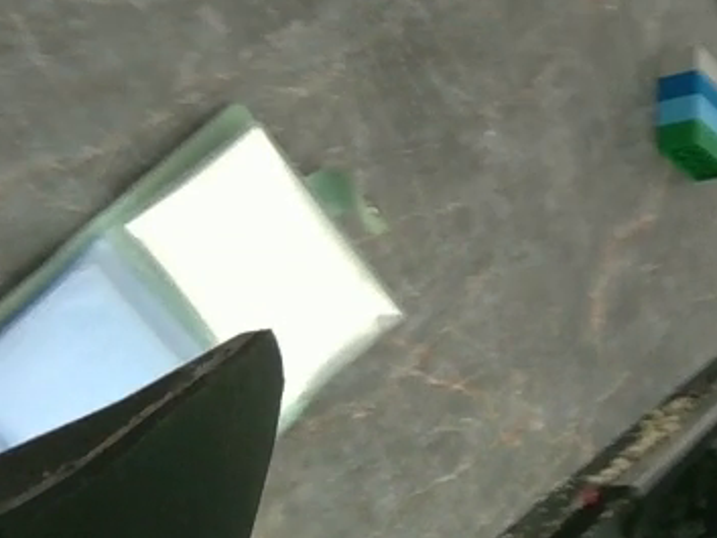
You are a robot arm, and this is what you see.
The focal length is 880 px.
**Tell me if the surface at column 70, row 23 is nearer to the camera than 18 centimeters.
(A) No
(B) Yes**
(A)

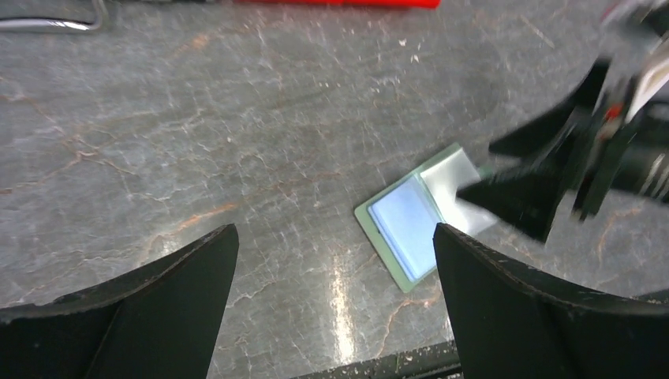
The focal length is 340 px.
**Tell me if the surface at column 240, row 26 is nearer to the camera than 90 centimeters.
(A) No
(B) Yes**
(B)

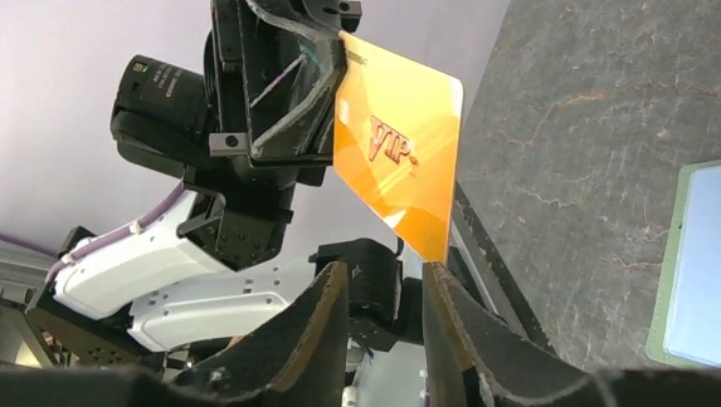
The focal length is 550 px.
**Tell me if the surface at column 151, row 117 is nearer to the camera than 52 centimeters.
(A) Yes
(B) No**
(A)

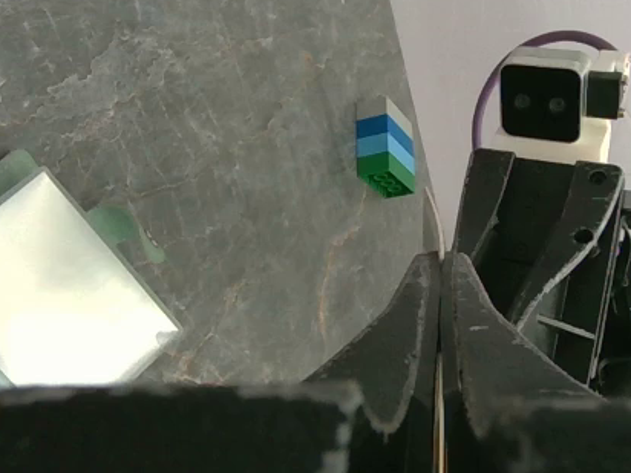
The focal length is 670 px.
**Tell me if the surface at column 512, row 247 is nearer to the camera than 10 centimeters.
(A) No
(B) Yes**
(A)

